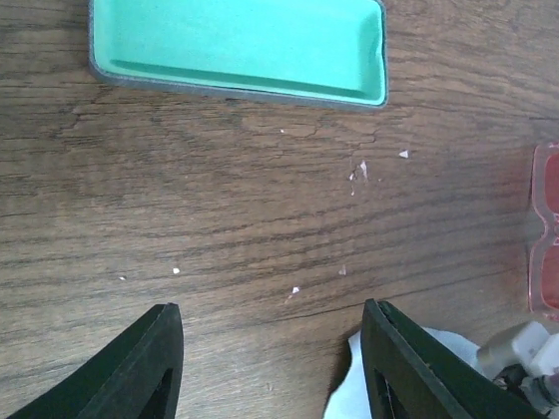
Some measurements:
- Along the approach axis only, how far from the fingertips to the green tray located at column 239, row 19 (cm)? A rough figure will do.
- 15 centimeters along the approach axis.
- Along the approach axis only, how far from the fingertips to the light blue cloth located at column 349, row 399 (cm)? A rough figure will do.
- 8 centimeters along the approach axis.
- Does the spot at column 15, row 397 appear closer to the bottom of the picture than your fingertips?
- Yes.
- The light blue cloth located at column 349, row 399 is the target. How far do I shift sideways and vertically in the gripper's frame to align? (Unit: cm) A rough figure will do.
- The in-plane displacement from the gripper axis to the light blue cloth located at column 349, row 399 amounts to 5 centimeters to the right and 14 centimeters down.
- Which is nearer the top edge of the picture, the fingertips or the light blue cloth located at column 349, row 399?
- The fingertips are nearer the top of the picture than the light blue cloth located at column 349, row 399.
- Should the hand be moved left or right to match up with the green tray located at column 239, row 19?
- I'm going with left.
